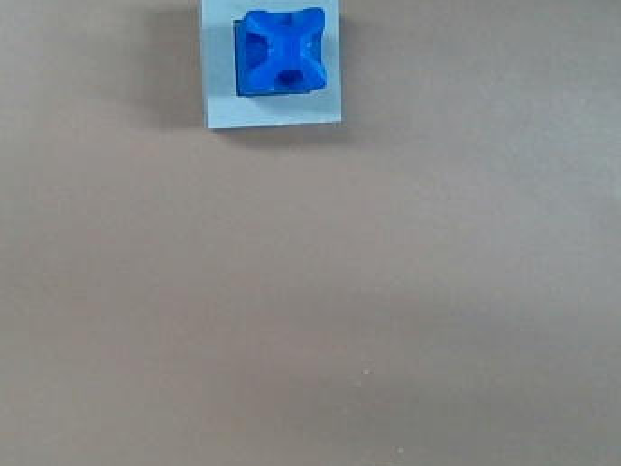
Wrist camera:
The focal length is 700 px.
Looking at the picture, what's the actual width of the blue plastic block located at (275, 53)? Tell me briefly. Looks like 5.3 cm.
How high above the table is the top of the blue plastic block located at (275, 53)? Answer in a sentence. Its top is 15.0 cm up.
